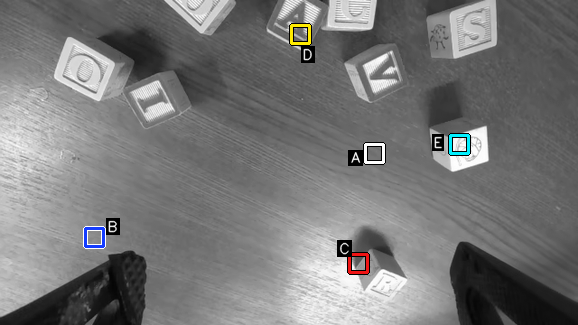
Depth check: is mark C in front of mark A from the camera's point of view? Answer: No.
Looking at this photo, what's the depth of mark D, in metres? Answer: 0.188 m.
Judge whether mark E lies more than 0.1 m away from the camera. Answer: Yes.
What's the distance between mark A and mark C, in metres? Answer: 0.117 m.
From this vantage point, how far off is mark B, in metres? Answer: 0.268 m.
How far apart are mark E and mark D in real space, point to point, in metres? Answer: 0.144 m.
